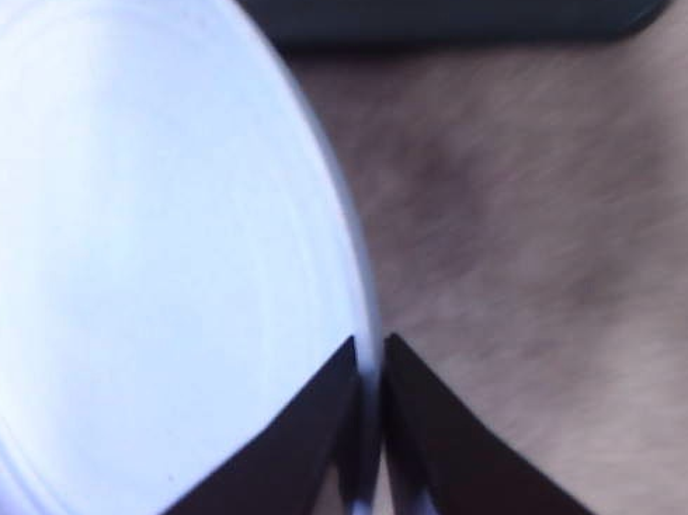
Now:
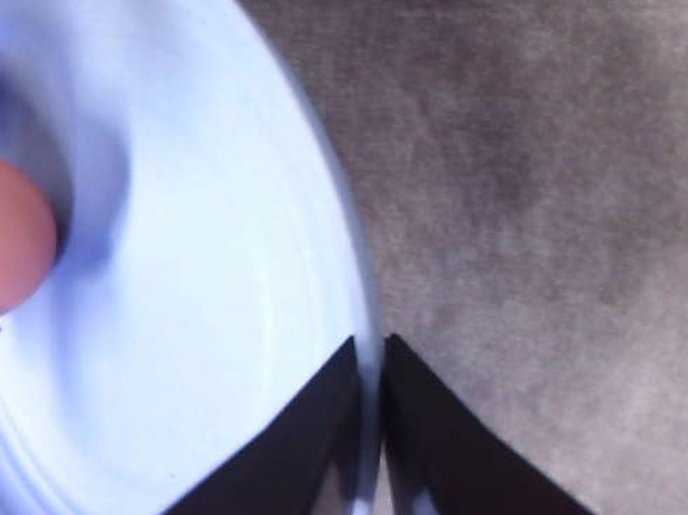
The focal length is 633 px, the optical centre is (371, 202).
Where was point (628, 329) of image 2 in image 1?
[547, 382]
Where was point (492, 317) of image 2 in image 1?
hidden
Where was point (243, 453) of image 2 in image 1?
on the gripper
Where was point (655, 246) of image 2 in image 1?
[566, 308]
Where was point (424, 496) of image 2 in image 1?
on the gripper
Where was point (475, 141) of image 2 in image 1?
[415, 217]
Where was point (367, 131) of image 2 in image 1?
hidden
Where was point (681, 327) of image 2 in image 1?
[591, 379]
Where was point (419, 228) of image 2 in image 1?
hidden
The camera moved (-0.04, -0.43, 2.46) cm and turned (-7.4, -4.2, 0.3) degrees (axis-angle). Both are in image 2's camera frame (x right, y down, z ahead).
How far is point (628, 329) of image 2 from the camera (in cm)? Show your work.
Same point in image 1: (547, 382)
Lens distortion: small
Corrected for the turn = (547, 382) rotated by (7.4, 4.2, -0.3) degrees = (593, 298)
Shift in x = 593 − 628 = -35 px
Pixels from centre = 593 − 371 = 222 px
Depth = (focal length × move right − pixels from centre × move ahead) ÷ shift = (633 × (-0.04) − 222 × 2.46) ÷ (-35) = (-25.32 − 546.12) ÷ (-35) = -571.44 ÷ (-35) = 16.3 cm
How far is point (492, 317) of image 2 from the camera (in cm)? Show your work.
Same point in image 1: hidden, so can't triangulate
Estimated depth ≈ 19.0 cm
